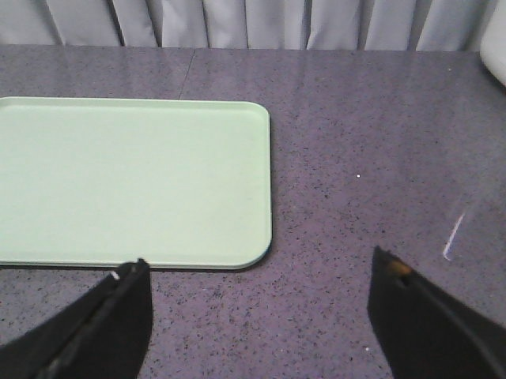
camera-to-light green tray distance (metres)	0.420
